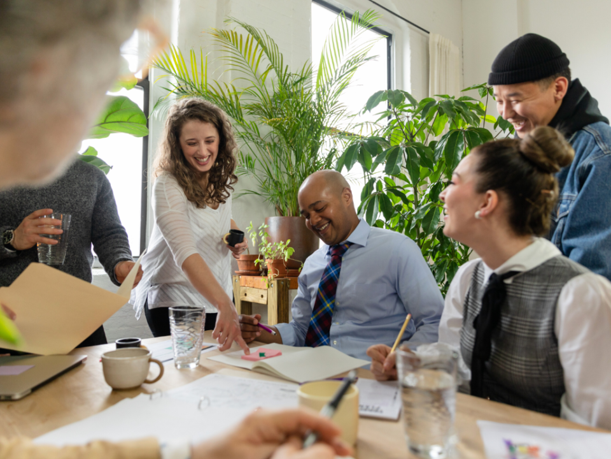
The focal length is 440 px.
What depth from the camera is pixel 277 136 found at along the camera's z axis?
3.53 metres

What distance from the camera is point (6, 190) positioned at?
1.42 metres

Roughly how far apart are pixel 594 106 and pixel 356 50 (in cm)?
267

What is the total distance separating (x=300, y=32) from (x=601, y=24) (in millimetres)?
3235

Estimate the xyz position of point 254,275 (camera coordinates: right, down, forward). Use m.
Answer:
(-0.35, 0.32, 3.05)

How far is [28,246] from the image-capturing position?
128 centimetres

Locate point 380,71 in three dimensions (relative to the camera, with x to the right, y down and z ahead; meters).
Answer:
(0.87, -1.83, 5.09)

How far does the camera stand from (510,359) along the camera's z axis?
3.14ft

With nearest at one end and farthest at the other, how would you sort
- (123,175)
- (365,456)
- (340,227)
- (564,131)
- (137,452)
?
(137,452) < (365,456) < (564,131) < (340,227) < (123,175)

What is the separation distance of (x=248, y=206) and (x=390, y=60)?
2.80m

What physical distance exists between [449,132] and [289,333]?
1.56 m

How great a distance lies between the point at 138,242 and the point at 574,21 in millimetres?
5058

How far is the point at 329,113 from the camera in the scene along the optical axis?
3466mm

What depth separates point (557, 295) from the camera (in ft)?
2.97

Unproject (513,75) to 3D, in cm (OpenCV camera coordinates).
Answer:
(65, -48, 136)

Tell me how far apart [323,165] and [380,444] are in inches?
113

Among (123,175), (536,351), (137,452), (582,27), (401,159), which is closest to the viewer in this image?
(137,452)

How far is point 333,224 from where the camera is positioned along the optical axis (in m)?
1.80

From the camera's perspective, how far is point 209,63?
3.29 meters

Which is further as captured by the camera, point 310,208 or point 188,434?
point 310,208

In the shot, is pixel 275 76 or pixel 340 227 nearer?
pixel 340 227

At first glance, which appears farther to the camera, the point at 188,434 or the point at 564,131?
the point at 564,131

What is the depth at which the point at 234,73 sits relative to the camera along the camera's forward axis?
11.3 feet
